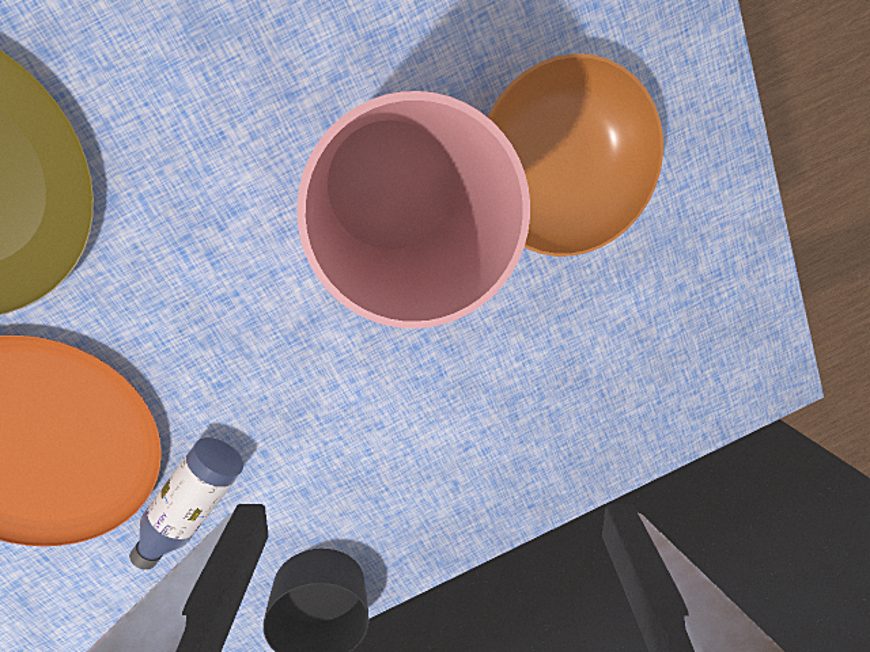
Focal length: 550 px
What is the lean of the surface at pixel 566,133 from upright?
Approx. 90 deg.
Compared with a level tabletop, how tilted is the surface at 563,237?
Approx. 49 deg.
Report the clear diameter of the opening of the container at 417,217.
Approx. 5.0 inches.
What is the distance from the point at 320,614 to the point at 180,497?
Approx. 10.0 inches.
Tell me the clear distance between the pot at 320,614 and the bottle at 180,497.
Approx. 4.3 inches.
